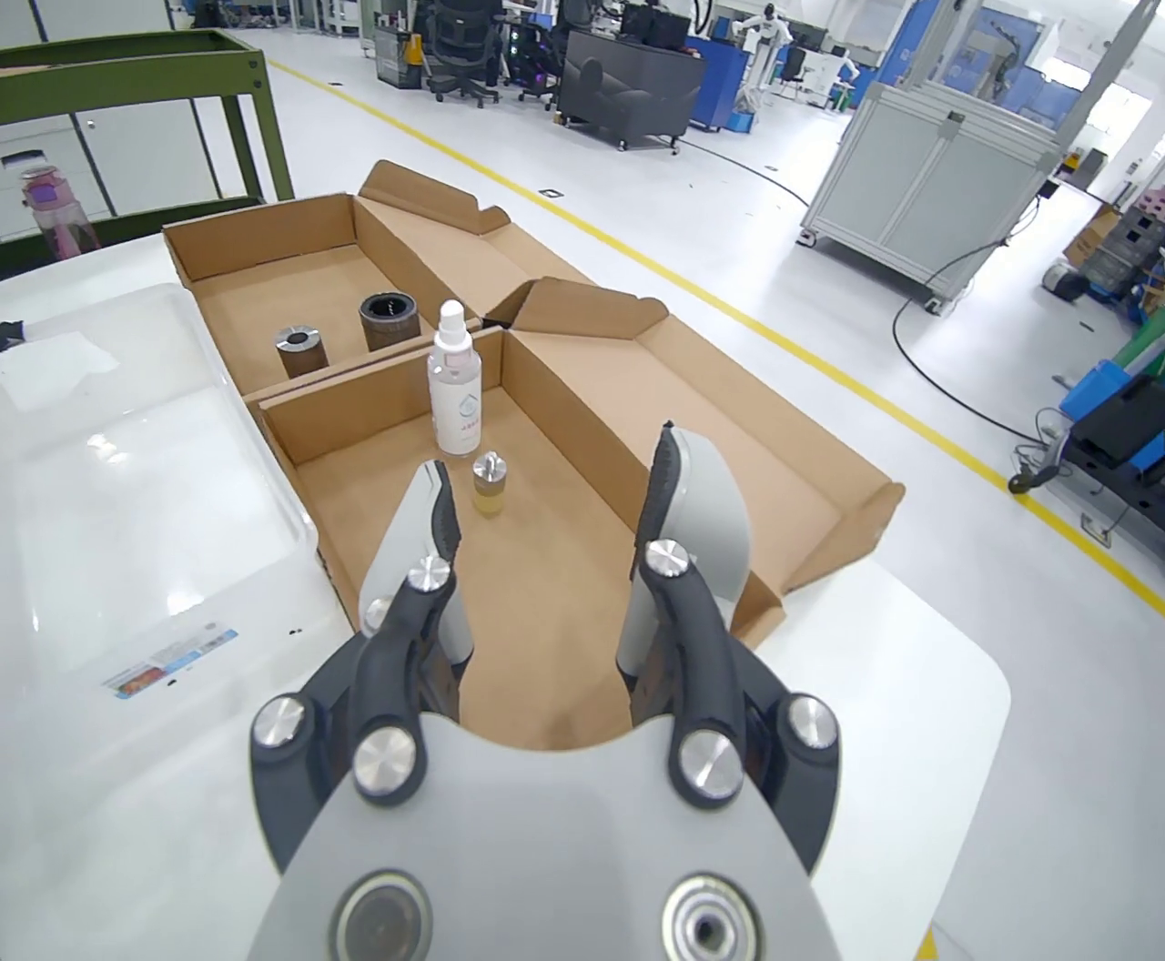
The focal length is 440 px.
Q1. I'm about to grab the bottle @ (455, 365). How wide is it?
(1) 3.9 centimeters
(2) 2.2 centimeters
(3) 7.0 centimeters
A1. (1)

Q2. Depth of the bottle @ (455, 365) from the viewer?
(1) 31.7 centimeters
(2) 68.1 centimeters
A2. (1)

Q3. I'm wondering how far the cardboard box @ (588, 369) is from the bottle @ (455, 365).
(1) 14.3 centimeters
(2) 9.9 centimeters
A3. (1)

